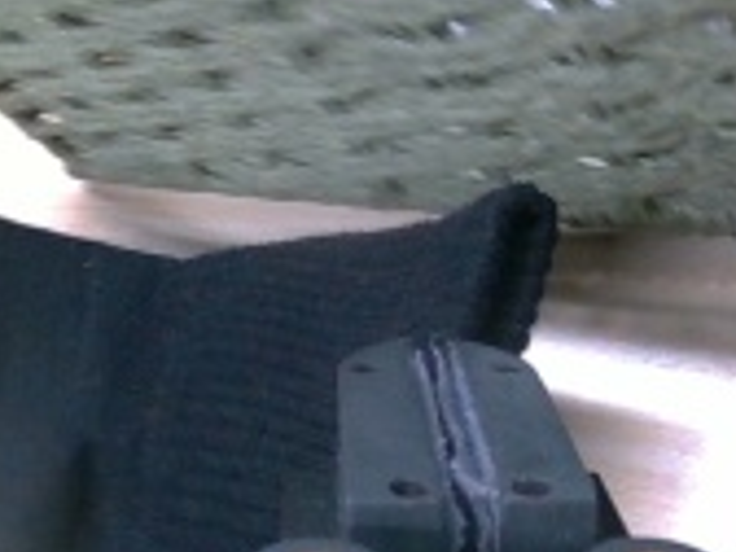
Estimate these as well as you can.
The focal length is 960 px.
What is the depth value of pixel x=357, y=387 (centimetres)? That's 9.4cm.
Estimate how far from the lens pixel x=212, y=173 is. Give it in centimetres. The camera is 21.9cm from pixel x=212, y=173.
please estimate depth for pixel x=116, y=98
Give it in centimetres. 20.8cm from the camera.
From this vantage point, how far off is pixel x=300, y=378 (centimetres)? It's about 14.4cm away.
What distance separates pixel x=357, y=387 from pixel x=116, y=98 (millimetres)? About 135mm, straight-line.
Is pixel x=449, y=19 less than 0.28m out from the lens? Yes.
